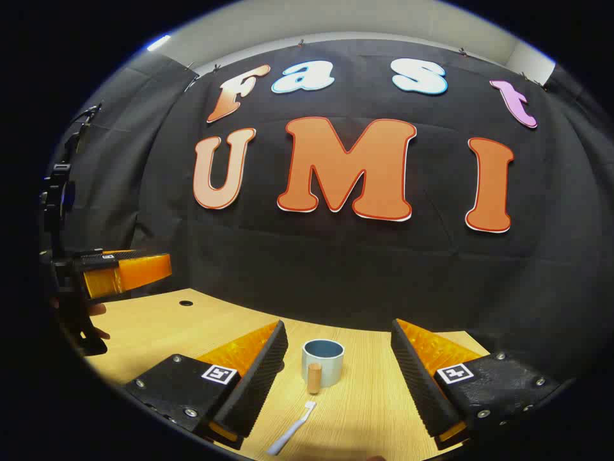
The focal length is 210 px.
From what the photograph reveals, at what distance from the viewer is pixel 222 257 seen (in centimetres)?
72.3

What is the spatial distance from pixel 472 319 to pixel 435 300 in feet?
0.643

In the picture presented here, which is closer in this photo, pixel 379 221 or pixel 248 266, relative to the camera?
pixel 379 221

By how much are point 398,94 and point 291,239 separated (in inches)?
24.33

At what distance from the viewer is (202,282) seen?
790 mm

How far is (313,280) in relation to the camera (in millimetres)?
621

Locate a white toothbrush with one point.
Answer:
(290,429)

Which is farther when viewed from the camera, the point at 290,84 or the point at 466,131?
the point at 290,84

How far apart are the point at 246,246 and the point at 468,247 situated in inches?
27.52

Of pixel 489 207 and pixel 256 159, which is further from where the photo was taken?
pixel 256 159

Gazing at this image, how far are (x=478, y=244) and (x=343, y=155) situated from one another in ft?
1.600

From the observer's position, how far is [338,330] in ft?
1.843

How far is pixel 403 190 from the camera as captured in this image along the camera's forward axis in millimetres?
491

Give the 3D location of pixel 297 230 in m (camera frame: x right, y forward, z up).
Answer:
(-0.028, 0.612, -0.001)

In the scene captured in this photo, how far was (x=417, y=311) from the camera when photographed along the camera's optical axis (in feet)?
1.742

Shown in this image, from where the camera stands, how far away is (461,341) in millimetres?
389

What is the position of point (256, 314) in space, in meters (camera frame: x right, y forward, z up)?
(-0.187, 0.661, -0.330)

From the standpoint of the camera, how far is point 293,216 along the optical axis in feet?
1.995

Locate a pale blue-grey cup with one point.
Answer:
[323, 362]
